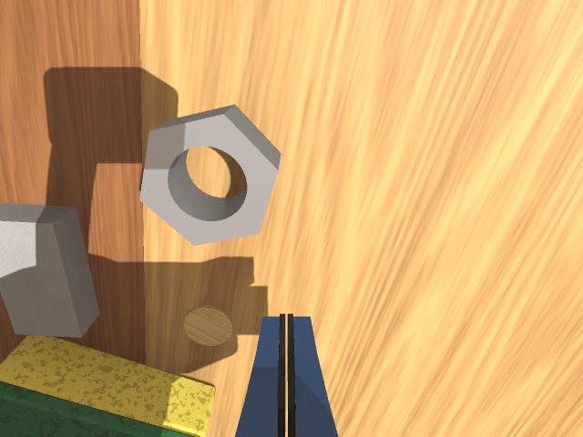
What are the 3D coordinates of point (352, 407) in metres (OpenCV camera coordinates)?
(0.031, 0.095, 0.180)

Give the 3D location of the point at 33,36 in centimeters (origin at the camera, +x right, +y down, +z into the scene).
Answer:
(-8.0, -5.6, 11.1)

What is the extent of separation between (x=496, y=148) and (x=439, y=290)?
6.1cm

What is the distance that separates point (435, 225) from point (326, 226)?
4.2 cm

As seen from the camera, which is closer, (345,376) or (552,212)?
(552,212)

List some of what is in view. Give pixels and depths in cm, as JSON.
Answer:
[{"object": "coin", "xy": [208, 325], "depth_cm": 15.6}, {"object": "block", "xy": [46, 271], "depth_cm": 13.0}, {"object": "sponge", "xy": [96, 394], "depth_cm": 14.6}, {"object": "nut", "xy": [190, 201], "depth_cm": 12.0}]

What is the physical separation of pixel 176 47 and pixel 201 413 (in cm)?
14.7

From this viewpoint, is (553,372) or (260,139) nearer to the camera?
(260,139)

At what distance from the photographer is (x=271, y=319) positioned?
9.4 centimetres

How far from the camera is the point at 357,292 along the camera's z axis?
0.493 ft

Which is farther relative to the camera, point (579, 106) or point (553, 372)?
point (553, 372)

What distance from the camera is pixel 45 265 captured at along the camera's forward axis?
129 millimetres

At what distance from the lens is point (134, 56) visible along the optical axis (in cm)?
11.3

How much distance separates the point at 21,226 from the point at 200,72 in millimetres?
81

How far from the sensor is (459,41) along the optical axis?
11.0 cm

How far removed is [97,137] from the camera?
12.4cm

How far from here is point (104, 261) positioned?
14.5 cm

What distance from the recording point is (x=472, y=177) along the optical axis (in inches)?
5.05
